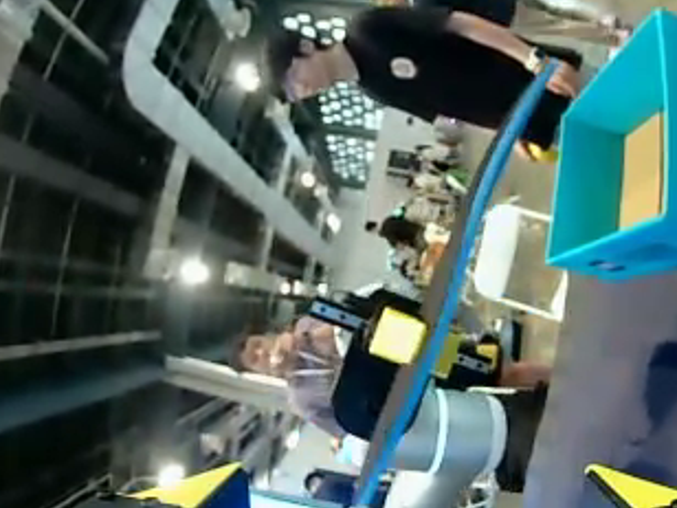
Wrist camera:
Q: How far is it from the spot at x=45, y=278 over to the spot at x=93, y=245, in m? Answer in JSON.
A: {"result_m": 0.92}
Q: How far is it from the spot at x=673, y=436 over to the spot at x=102, y=163, in m? Answer in JSON.
A: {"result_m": 6.14}
Q: How far is it from the spot at x=335, y=135 over to the spot at x=100, y=73, in m? Answer in JSON.
A: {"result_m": 3.90}
Q: what is distance of the spot at x=102, y=163 to the camera
(Unit: m) Answer in JSON.
A: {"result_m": 5.30}
Q: How far is the spot at x=100, y=73 from where the picture was taken, in m? Answer in JSON.
A: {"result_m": 4.73}
